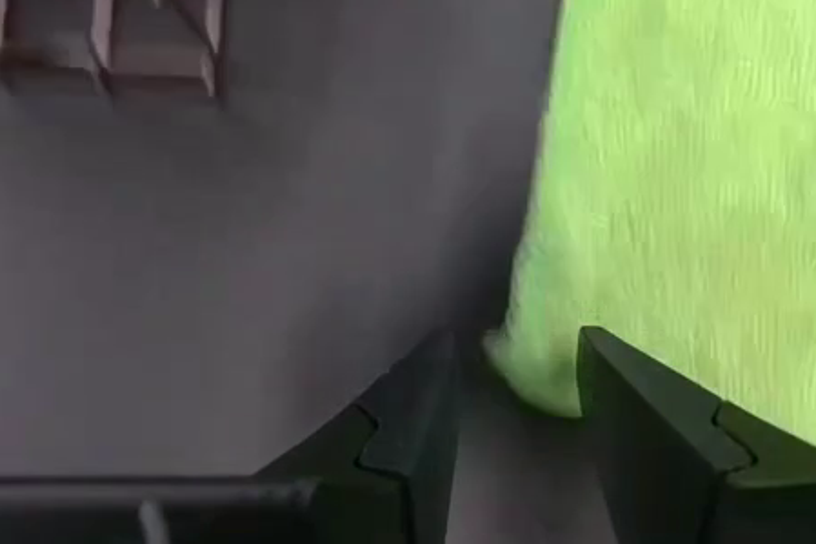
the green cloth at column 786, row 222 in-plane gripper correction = 5.5 centimetres to the right and 2.1 centimetres up
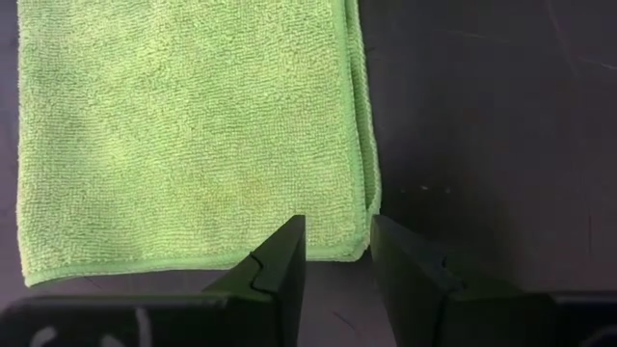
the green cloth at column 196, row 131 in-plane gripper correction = 7.1 centimetres to the left and 2.1 centimetres up
